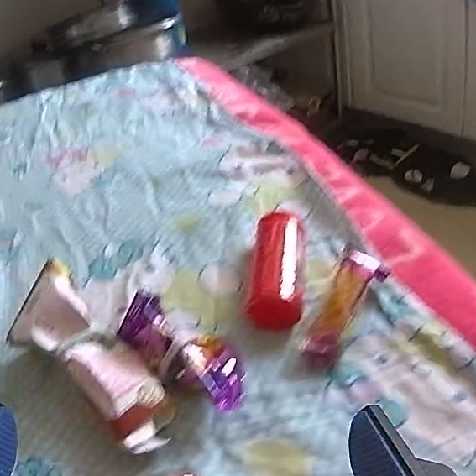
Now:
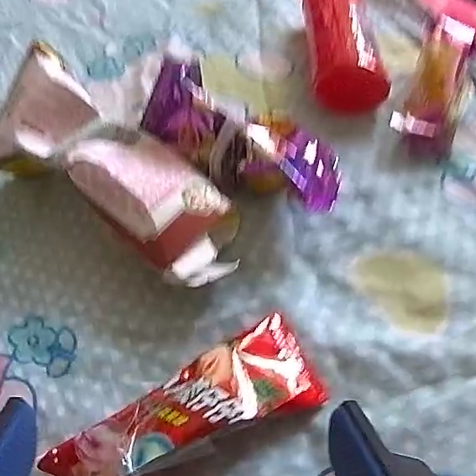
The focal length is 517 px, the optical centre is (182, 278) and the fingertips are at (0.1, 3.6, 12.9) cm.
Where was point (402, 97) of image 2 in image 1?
[310, 320]
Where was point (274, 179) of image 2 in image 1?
[199, 386]
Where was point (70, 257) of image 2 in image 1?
[62, 421]
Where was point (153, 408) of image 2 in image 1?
out of view
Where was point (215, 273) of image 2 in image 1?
[153, 445]
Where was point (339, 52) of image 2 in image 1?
[267, 283]
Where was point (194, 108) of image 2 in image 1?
[153, 331]
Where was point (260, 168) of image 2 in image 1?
[190, 378]
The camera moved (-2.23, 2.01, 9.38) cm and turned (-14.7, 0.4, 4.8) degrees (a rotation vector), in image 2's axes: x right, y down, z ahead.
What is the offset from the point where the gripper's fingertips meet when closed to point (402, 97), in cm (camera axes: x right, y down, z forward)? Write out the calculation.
Same point in image 1: (310, 320)
Lens distortion: too large to triangulate
Depth ≈ 20.8 cm
Right of the camera ≈ 9.9 cm
Down from the camera ≈ -8.2 cm
From the fingertips = (right, down, depth) − fingertips = (9.9, -8.2, 20.8) − (0.1, 3.6, 12.9) = (9.8, -11.8, 7.9) cm
Would closing now pinch that exact spot? no
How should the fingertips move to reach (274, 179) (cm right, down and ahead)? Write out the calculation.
Same point in image 1: (199, 386)
Lens distortion: small
With the camera's turn undone = (199, 386) rotated by (14.7, -0.4, -4.8) degrees = (198, 250)
Parallax in x = 198 − 274 = -76 px
Pixels from centre = 198 − 182 = 16 px
Depth = (focal length × move right − pixels from centre × move ahead) ÷ parallax = (517 × (-2.23) − 16 × 9.38) ÷ (-76) = (-1152.91 − 150.08) ÷ (-76) = -1302.99 ÷ (-76) = 17.1 cm
Right of the camera = (x − centre x) × depth ÷ focal length = (274 − 182) × 17.1 ÷ 517 = 3.0 cm
Down from the camera = (y − centre y) × depth ÷ focal length = (179 − 278) × 17.1 ÷ 517 = -3.3 cm
From the fingertips = (right, down, depth) − fingertips = (3.0, -3.3, 17.1) − (0.1, 3.6, 12.9) = (2.9, -6.9, 4.2) cm
Would closing now pinch that exact spot? no
